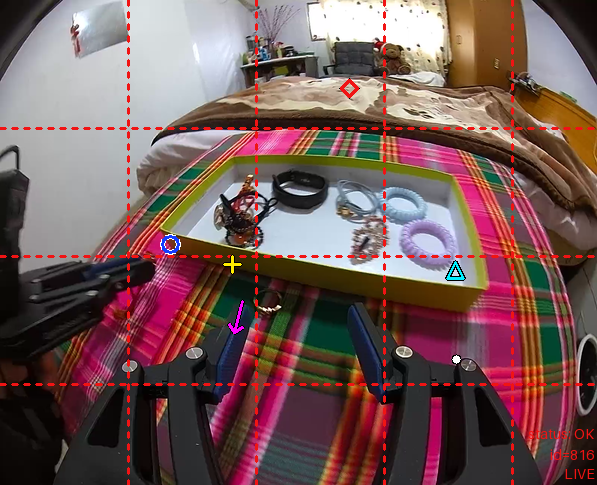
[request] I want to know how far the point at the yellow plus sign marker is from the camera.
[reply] 186 mm
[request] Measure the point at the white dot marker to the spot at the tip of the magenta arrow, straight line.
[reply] 143 mm
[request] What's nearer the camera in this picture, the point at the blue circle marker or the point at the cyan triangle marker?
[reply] The point at the cyan triangle marker
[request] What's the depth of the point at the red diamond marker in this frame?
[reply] 965 mm
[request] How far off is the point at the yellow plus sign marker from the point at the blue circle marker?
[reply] 77 mm
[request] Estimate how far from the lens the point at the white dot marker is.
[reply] 116 mm
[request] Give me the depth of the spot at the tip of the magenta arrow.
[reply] 91 mm
